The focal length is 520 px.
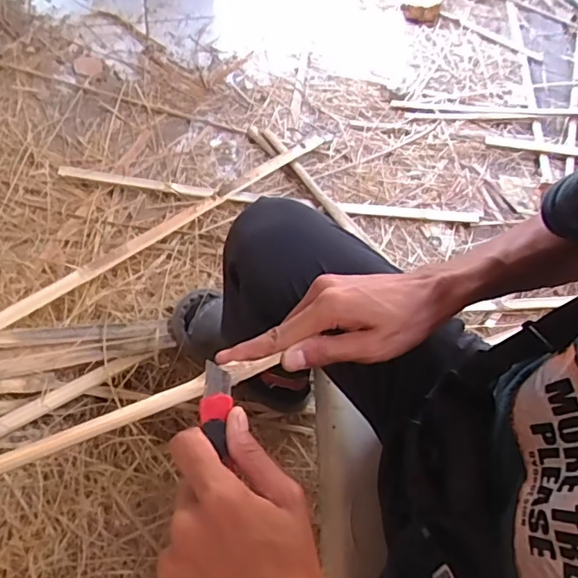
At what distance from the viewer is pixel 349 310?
0.384 m

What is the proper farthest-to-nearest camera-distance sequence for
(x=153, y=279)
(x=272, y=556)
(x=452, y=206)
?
1. (x=452, y=206)
2. (x=153, y=279)
3. (x=272, y=556)

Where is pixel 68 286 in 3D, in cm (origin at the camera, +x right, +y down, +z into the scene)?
(-37.0, -0.4, 87.2)

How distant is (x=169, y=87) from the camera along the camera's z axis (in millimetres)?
1243

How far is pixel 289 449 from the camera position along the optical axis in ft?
2.985

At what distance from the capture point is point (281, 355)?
0.384 m

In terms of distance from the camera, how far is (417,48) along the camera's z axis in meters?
1.352

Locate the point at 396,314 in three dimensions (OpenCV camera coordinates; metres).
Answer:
(0.080, 0.019, 0.388)

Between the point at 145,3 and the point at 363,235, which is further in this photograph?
the point at 145,3

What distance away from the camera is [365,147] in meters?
1.190

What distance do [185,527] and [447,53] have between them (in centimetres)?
136.3

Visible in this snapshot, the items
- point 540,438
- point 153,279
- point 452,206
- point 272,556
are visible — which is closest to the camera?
point 272,556

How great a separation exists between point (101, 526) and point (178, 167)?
73.6 cm

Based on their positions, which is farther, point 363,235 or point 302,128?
point 302,128

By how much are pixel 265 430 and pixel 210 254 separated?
0.370 meters

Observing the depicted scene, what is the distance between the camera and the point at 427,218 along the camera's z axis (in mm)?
1131

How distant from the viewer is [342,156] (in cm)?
118.0

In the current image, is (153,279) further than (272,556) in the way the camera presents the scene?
Yes

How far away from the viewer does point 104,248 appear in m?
1.040

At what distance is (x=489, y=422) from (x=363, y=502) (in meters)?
0.230

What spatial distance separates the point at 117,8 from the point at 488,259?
127.4cm

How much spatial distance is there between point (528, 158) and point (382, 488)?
92.4 cm

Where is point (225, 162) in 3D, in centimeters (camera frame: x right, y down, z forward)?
(-14.4, -28.6, 117.7)
